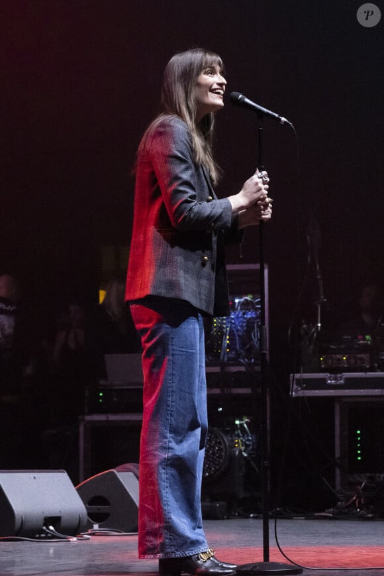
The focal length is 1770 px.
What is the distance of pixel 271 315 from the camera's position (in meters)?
12.6

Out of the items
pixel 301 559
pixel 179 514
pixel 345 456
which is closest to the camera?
pixel 179 514

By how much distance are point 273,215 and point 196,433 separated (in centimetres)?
802

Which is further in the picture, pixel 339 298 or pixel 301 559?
pixel 339 298

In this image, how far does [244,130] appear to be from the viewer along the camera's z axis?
1278 centimetres

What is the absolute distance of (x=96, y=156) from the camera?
12977 mm

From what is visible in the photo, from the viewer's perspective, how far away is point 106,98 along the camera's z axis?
42.2ft

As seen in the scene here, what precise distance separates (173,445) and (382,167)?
8133mm

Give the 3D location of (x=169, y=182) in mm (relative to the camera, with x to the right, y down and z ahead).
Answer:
(-59, -282, 4742)

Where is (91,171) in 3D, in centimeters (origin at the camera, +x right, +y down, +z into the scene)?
(-74, -85, 1296)

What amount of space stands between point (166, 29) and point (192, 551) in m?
8.18

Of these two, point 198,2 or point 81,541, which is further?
point 198,2

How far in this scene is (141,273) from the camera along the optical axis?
4.82 meters

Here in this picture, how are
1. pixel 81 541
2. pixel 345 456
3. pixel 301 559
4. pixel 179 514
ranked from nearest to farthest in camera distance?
1. pixel 179 514
2. pixel 301 559
3. pixel 81 541
4. pixel 345 456

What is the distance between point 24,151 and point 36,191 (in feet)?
1.00

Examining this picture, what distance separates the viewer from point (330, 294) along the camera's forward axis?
12609 millimetres

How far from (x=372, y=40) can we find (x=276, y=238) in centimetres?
155

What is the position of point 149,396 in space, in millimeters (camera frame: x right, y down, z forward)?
(-115, 293, 4781)

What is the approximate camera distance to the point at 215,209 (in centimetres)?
473

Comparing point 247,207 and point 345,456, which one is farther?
point 345,456

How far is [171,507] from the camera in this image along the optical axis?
15.1ft

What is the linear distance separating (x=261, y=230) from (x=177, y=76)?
52 cm

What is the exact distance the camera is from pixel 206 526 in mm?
9477
